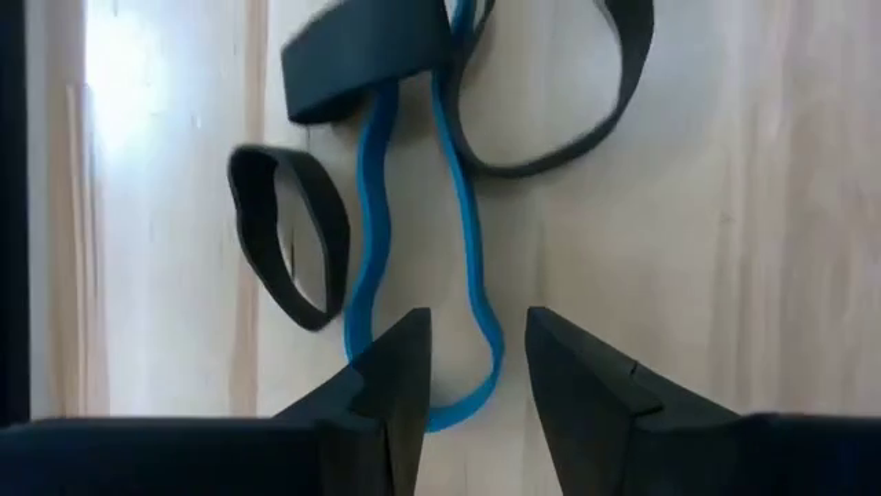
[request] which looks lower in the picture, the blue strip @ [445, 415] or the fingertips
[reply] the blue strip @ [445, 415]
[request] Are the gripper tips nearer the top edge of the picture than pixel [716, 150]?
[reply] no
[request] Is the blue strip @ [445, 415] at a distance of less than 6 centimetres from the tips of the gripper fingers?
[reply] yes
